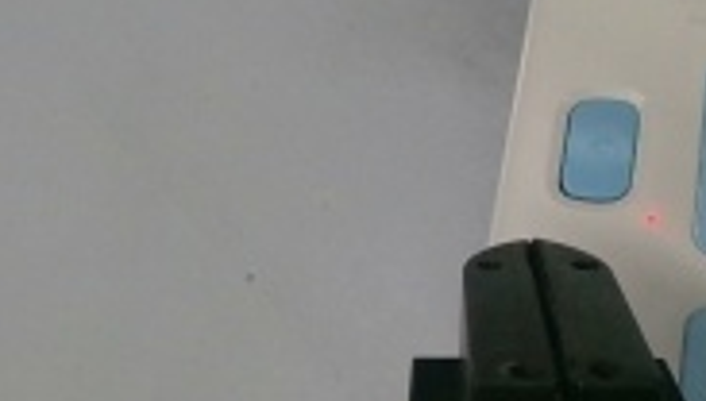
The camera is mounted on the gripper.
Can you tell how far the surface at column 140, row 9 is from the camera? [meters] Roughly is fine. Just the number. 0.22
So how far away from us is the surface at column 268, row 194 in this picture? [meters] Roughly is fine. Just the number. 0.18
Could you work out the distance between the surface at column 268, row 194 and the surface at column 183, row 194? [meters] Roughly is fine. Just the number. 0.02
